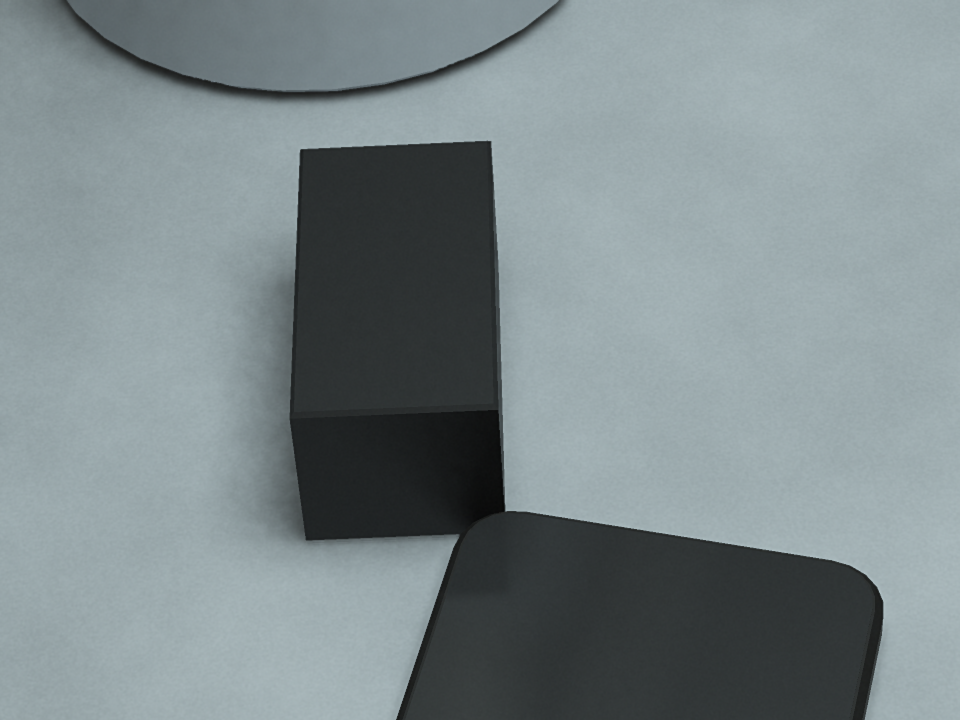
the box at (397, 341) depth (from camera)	542 mm.
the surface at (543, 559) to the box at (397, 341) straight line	47 mm.
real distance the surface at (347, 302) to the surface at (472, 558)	52 mm.
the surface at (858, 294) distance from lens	593 mm.
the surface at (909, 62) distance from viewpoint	640 mm.
